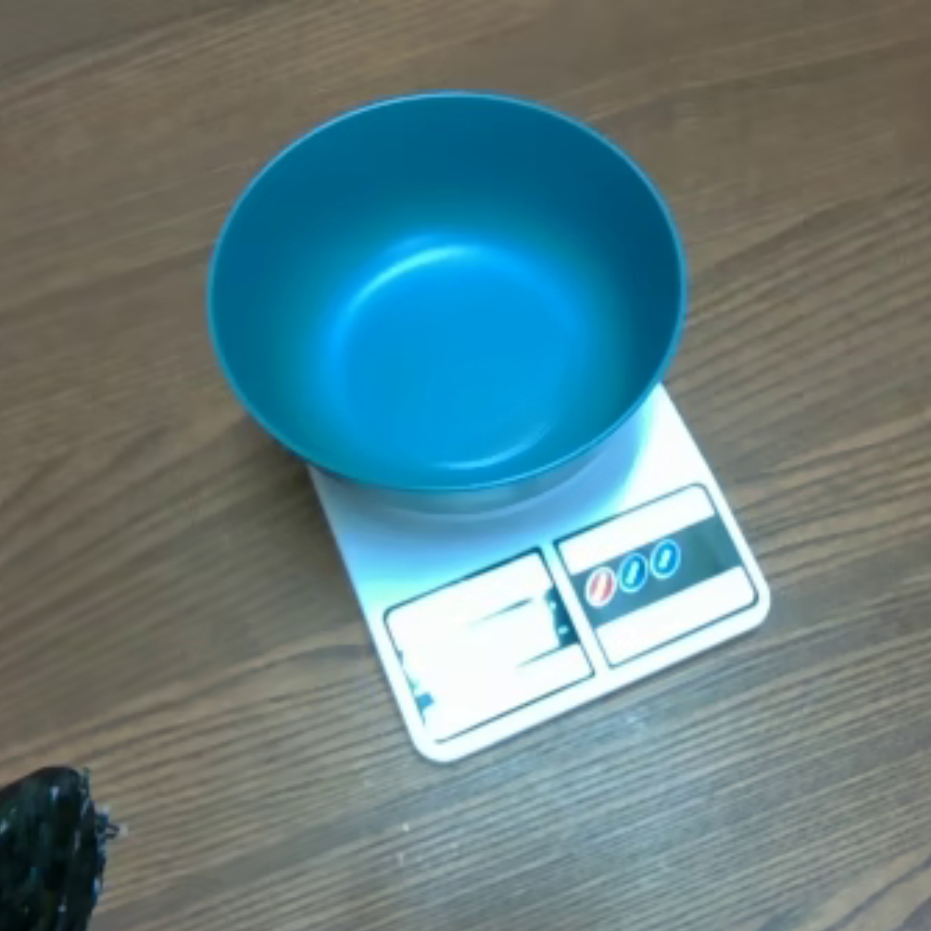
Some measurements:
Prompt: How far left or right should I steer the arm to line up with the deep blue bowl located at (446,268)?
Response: Roughly 4.1 cm left.

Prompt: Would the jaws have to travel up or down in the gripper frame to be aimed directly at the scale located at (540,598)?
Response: It's down in the gripper's frame.

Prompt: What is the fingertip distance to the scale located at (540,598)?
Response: Close to 26.1 cm.

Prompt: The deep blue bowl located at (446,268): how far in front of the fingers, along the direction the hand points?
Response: Roughly 32.1 cm.

